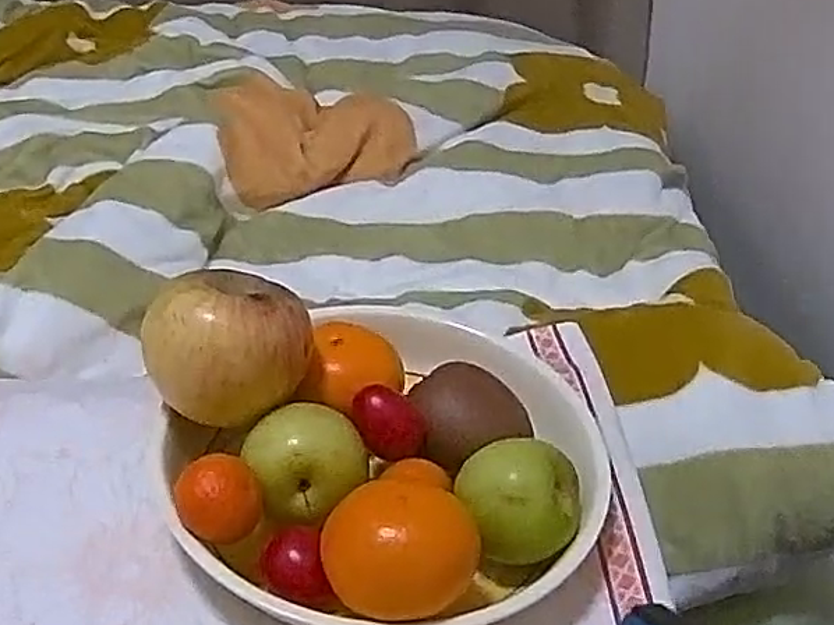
> Which vertical edge of the frame is the closest one to the little tangerine at [219, 495], right or left?
Left.
> To drag a cursor across this photo from the little tangerine at [219, 495] to the large orange at [400, 548], which way would you move the mouse, left or right?
Right.
> If fog creeps into the image from the bottom edge, which of the smaller orange at [356, 363] or the large orange at [400, 548] is swallowed first?
The large orange.
